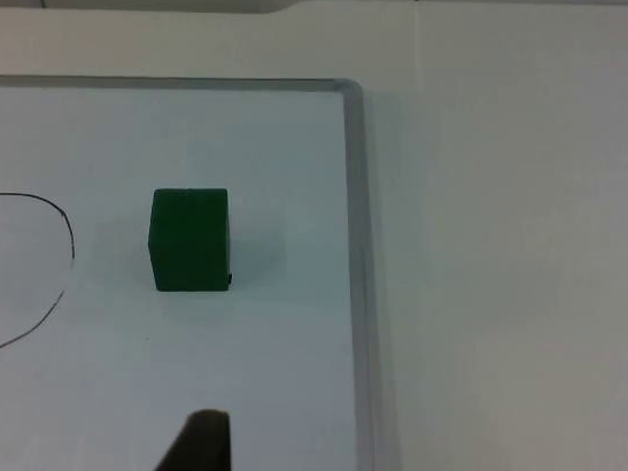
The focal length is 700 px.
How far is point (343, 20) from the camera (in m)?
0.678
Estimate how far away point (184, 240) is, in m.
0.430
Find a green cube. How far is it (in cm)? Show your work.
Position in the image: (192, 237)
Edges: (190, 188), (190, 291)
Span in the image = 291 − 188 = 103 px
Actual span ≈ 6.8 cm
Depth = focal length × actual span ÷ span in the image = 700 × 6.8 ÷ 103 = 46.2 cm
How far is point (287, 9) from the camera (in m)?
0.694
